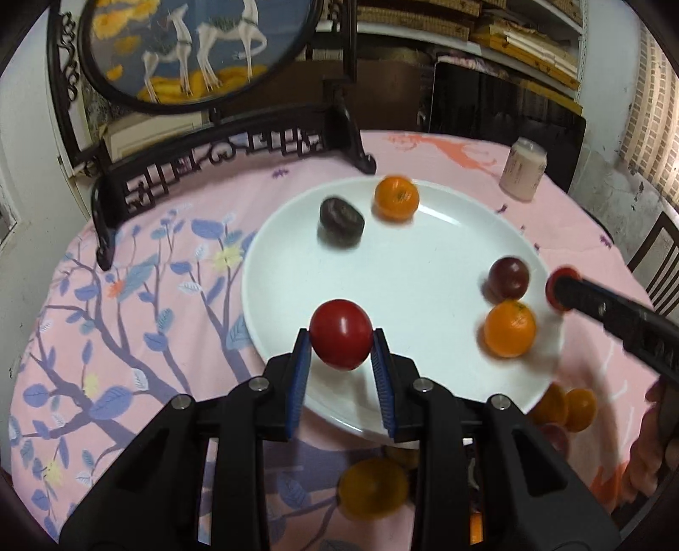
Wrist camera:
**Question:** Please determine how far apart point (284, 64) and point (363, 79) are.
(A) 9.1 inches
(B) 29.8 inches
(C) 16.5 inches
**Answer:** B

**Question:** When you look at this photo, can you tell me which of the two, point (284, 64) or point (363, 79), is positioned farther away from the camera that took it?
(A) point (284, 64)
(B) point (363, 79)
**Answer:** B

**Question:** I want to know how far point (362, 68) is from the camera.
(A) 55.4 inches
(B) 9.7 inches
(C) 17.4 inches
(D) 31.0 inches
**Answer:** D

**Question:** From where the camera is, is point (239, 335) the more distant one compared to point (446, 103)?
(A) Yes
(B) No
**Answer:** B

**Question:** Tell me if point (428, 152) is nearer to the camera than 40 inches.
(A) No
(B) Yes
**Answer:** B

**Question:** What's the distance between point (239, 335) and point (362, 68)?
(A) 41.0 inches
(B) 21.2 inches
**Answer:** A

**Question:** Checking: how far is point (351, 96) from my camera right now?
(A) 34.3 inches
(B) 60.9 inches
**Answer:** A

